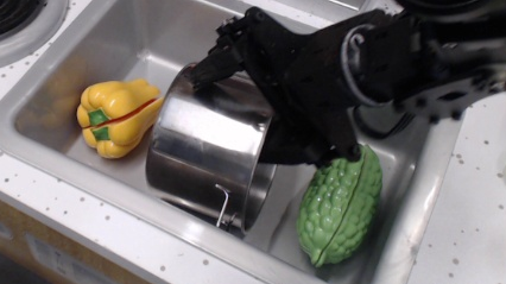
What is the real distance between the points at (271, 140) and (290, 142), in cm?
2.0
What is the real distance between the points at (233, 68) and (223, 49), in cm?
1.2
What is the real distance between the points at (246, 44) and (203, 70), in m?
0.034
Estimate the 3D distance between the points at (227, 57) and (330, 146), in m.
0.077
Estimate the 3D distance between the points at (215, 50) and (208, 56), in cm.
0.7
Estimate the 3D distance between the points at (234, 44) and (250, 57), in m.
0.014
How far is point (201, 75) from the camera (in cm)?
41.2
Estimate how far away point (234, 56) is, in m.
0.384
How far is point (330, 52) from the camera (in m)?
0.359
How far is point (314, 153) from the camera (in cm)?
39.5
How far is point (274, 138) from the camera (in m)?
0.426
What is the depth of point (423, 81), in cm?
32.0
